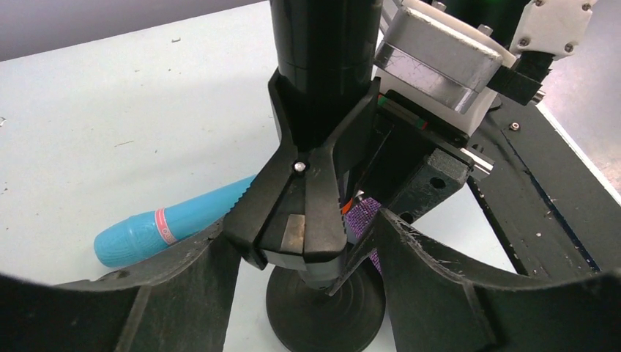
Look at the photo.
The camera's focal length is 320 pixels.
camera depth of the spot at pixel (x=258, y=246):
3.9 inches
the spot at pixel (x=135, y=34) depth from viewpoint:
20.8 inches
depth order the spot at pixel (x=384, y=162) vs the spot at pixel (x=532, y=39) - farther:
The spot at pixel (x=384, y=162)
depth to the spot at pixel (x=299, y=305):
11.2 inches
